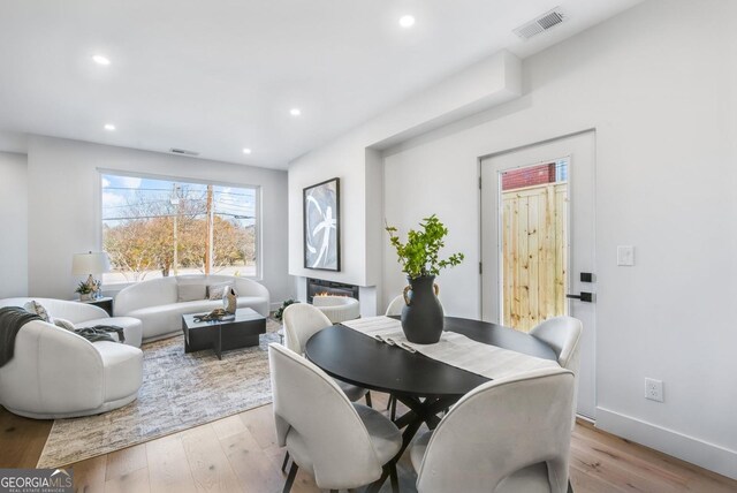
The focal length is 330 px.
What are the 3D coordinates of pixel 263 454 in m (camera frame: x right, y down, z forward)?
(-0.64, 1.26, 2.00)

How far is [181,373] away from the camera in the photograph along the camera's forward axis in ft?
10.6

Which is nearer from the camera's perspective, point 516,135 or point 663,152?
point 663,152

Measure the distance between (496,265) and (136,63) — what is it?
3.42 metres

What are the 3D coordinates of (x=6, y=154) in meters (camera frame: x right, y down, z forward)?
(-5.32, -1.34, 4.86)

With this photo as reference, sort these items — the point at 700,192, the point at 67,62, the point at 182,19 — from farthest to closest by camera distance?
the point at 67,62 > the point at 182,19 > the point at 700,192

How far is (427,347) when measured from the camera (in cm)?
165

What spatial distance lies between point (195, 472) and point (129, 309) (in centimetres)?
335

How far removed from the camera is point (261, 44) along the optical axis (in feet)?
8.00

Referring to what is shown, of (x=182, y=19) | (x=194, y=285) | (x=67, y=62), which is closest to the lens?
(x=182, y=19)

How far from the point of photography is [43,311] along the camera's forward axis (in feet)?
9.14

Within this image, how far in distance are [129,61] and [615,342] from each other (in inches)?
163

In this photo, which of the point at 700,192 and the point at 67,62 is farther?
the point at 67,62

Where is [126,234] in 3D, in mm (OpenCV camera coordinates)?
(-3644, -182, 4969)

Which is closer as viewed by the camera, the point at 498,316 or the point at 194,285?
the point at 498,316

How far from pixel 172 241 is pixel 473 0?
5.25m

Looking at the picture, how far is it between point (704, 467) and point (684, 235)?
1.28 m

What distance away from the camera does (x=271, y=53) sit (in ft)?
8.39

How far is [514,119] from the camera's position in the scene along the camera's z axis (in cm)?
270

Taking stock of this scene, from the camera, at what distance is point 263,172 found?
615 cm

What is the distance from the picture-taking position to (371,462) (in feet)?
3.75

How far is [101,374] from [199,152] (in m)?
3.72

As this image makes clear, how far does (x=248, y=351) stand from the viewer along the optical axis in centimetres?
387
